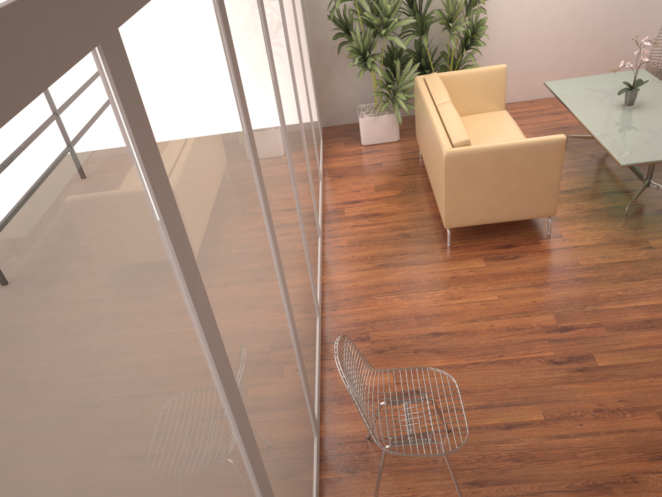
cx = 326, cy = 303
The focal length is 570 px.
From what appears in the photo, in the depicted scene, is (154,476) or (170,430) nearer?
(154,476)

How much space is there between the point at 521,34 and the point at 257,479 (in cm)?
620

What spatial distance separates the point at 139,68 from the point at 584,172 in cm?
498

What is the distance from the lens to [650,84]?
16.8 ft

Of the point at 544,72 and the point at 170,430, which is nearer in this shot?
the point at 170,430

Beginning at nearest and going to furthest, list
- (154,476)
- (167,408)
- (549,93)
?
1. (154,476)
2. (167,408)
3. (549,93)

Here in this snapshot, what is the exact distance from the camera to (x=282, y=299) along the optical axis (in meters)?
2.47

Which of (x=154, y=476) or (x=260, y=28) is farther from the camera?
(x=260, y=28)

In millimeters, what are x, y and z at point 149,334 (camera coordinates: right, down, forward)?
(-307, 53, 985)

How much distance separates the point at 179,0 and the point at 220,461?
110 cm

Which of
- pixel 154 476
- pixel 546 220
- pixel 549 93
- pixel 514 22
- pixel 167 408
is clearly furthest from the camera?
pixel 549 93

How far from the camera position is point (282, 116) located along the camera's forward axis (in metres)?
3.07

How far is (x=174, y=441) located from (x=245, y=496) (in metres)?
0.53

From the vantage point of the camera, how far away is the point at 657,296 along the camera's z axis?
12.4 ft

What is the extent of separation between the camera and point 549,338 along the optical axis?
11.9ft

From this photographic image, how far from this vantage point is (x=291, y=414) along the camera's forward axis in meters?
2.39

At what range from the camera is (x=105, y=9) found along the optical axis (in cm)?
93

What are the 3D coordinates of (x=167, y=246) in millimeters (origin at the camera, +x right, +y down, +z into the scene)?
(-313, -114, 1123)

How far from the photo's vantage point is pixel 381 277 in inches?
171

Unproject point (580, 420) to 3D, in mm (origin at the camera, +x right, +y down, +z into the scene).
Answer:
(1376, 633, 3092)

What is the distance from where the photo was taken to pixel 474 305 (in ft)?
13.0

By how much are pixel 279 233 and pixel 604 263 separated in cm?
271

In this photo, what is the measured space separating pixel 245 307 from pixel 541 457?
1979 millimetres
